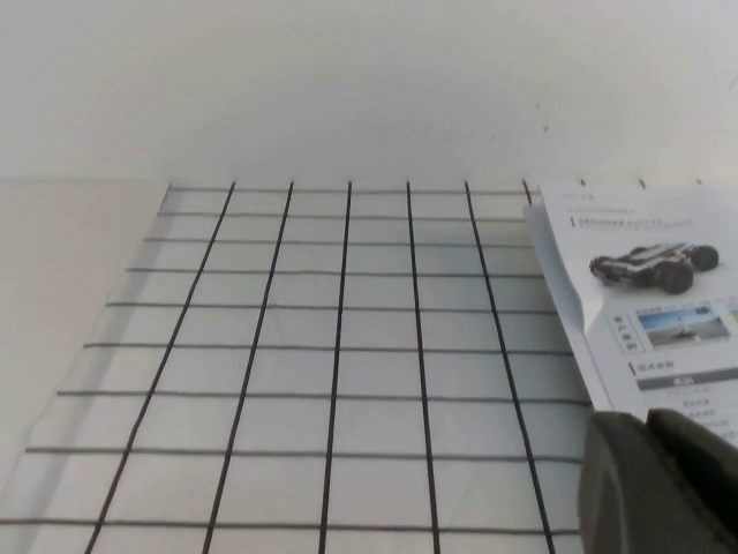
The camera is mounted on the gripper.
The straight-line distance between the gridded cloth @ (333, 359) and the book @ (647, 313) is 0.178 m.
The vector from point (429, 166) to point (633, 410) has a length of 0.303 m.
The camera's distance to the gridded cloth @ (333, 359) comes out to 0.405 m.
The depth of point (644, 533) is 0.077 m.
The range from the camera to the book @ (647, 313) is 0.390 m.
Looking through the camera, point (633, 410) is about 0.339 m away.
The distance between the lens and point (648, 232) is 0.449 m.
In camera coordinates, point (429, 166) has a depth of 0.585 m.
